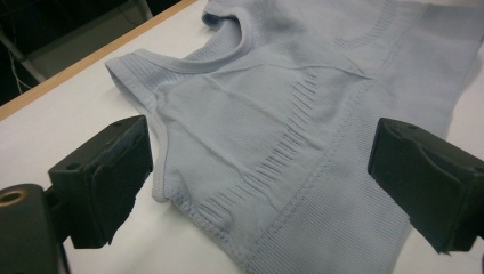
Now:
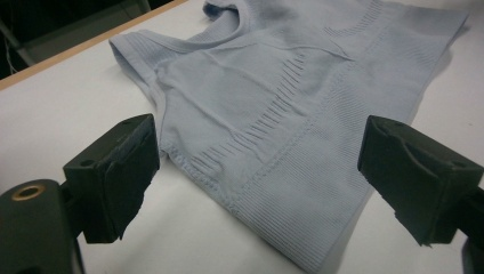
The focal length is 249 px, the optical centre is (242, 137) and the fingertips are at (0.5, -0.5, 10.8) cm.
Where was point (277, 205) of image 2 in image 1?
[296, 266]
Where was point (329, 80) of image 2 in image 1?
[345, 104]
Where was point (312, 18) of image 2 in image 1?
[321, 30]
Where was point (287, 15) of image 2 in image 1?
[293, 27]
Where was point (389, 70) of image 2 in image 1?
[412, 85]
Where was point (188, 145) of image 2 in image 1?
[194, 191]
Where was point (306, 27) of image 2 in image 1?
[315, 43]
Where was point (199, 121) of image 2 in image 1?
[204, 159]
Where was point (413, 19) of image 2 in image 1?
[434, 21]
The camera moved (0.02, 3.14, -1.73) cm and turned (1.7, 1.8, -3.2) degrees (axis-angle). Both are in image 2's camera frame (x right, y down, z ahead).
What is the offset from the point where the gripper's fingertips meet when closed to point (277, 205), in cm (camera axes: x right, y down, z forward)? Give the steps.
Match in image 1: (296, 266)
Lens distortion: small
Without the rotation = (296, 266) rotated by (-1.7, -1.8, 3.2) degrees = (281, 277)
Shift in y = 277 - 205 = 72 px
Pixels from centre = 277 - 137 = 140 px
Depth = (focal length * move down - pixels from centre * move ahead) / shift = (249 * 3.14 - 140 * (-1.73)) / 72 = (781.86 - (-242.2)) / 72 = 1024.06 / 72 = 14.2 cm
Right of the camera = (x - centre x) * depth / focal length = (277 - 242) * 14.2 / 249 = 2.0 cm
Down from the camera = (y - centre y) * depth / focal length = (205 - 137) * 14.2 / 249 = 3.9 cm
From the fingertips = (right, down, depth) - fingertips = (2.0, 3.9, 14.2) - (0.5, -0.5, 10.8) = (1.5, 4.4, 3.4) cm
Between the fingers? no
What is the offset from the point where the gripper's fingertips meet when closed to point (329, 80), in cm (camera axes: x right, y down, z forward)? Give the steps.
Match in image 1: (345, 104)
Lens distortion: small
Without the rotation = (345, 104) rotated by (-1.7, -1.8, 3.2) degrees = (337, 117)
Shift in y = 117 - 80 = 37 px
Pixels from centre = 117 - 137 = -20 px
Depth = (focal length * move down - pixels from centre * move ahead) / shift = (249 * 3.14 - (-20) * (-1.73)) / 37 = (781.86 - 34.6) / 37 = 747.26 / 37 = 20.2 cm
Right of the camera = (x - centre x) * depth / focal length = (329 - 242) * 20.2 / 249 = 7.1 cm
Down from the camera = (y - centre y) * depth / focal length = (80 - 137) * 20.2 / 249 = -4.6 cm
From the fingertips = (right, down, depth) - fingertips = (7.1, -4.6, 20.2) - (0.5, -0.5, 10.8) = (6.6, -4.1, 9.4) cm
Between the fingers? no
